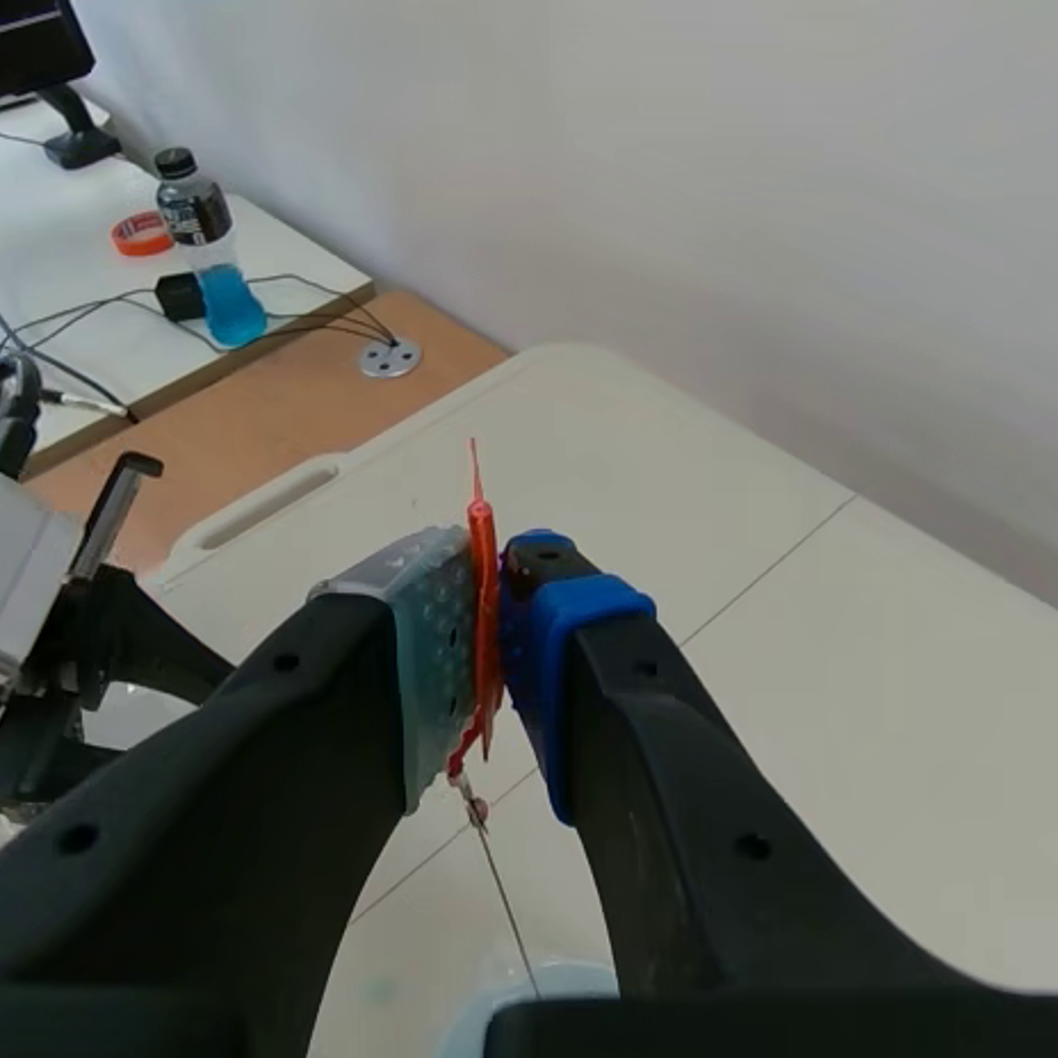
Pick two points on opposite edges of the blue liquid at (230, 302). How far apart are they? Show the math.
True span ≈ 9.4 cm
Endpoints: (218, 265), (244, 343)
Span in the image = √((244 − 218)² + (343 − 265)²) = 82 px
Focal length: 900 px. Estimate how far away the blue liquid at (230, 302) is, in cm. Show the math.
Depth = focal length × true span ÷ span in the image = 900 × 9.4 ÷ 82 = 103.2 cm
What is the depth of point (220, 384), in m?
1.051
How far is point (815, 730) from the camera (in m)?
0.464
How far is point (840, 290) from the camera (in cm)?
66.5
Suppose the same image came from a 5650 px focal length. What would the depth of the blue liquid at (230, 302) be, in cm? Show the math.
Depth = focal length × true span ÷ span in the image = 5650 × 9.4 ÷ 82 = 647.7 cm
